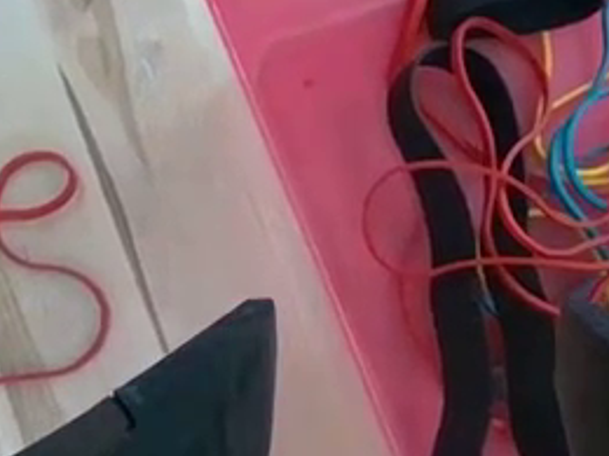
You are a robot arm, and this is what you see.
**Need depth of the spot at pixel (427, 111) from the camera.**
23.5 centimetres.

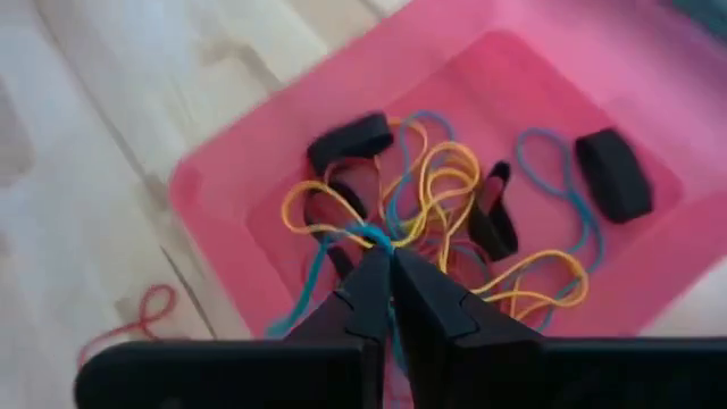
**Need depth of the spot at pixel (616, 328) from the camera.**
20.4 centimetres.

